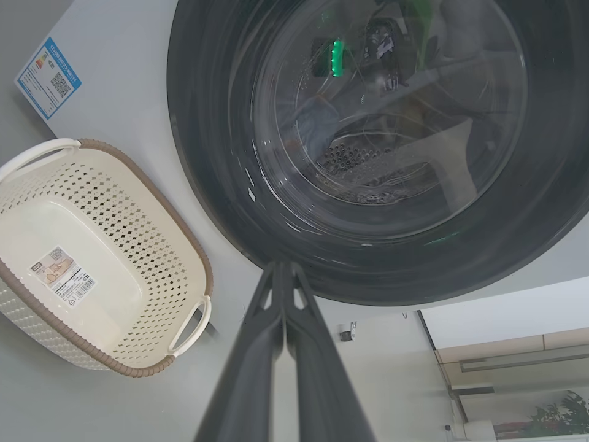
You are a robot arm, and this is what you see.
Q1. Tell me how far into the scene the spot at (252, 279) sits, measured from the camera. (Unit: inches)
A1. 20.6 inches

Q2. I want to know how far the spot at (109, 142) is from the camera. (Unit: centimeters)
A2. 42.6 centimeters

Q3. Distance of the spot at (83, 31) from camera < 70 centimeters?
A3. Yes

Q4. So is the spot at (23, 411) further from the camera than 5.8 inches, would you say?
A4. Yes

